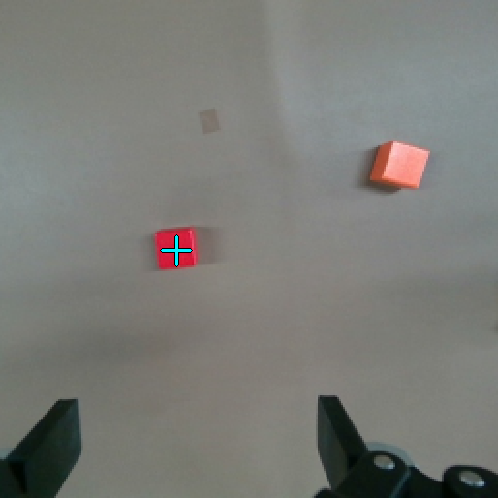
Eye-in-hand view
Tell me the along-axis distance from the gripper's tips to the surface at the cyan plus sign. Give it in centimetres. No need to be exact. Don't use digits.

thirty-six centimetres

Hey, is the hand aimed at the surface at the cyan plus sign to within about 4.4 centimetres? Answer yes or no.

no

